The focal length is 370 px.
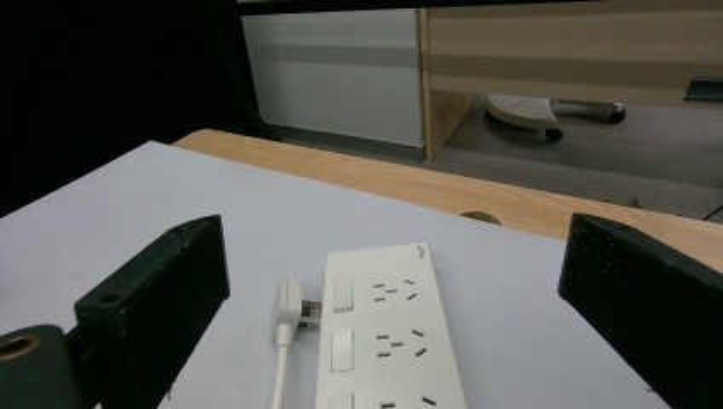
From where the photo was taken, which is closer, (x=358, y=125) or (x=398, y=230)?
(x=398, y=230)

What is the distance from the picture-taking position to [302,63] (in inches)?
65.11

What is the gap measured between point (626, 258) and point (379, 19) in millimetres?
1507

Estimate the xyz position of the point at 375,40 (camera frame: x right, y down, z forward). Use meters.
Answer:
(0.060, -0.646, 1.454)

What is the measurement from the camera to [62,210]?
483mm

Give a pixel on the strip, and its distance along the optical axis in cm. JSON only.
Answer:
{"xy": [387, 333], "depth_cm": 24.5}

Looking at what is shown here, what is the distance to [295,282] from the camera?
282 mm

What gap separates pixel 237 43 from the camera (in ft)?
4.994

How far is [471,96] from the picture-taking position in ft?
6.601

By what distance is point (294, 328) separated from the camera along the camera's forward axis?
0.861 ft

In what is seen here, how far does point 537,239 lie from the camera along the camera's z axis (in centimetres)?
33.0

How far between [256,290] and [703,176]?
5.593 ft

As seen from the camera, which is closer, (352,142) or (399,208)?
(399,208)

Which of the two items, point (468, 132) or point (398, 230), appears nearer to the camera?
point (398, 230)

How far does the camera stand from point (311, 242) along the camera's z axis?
0.366 meters

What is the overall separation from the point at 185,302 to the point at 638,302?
90 mm

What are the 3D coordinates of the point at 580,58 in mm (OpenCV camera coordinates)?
(713, -472, 1194)

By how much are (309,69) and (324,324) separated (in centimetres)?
157.1
